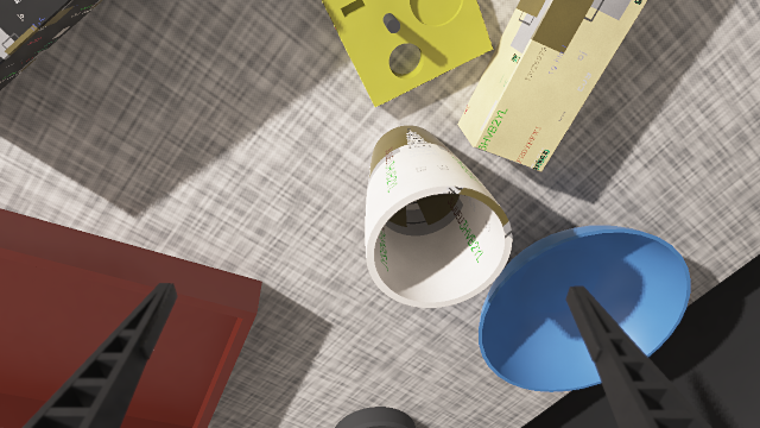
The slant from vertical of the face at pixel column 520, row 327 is 54 degrees.
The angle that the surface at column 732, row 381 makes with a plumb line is 0 degrees.
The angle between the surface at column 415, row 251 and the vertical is 6 degrees.
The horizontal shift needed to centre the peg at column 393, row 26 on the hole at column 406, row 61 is 2.7 centimeters.
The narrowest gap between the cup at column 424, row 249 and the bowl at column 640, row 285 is 6.7 centimeters.
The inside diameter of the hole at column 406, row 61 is 2.2 centimeters.
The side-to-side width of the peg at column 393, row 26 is 0.8 centimeters.
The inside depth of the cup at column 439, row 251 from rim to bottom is 11.5 centimeters.
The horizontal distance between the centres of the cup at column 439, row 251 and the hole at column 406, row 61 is 7.3 centimeters.
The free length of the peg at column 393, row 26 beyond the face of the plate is 2.2 centimeters.
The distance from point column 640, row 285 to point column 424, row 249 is 22.7 centimeters.
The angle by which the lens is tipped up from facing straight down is 32 degrees.
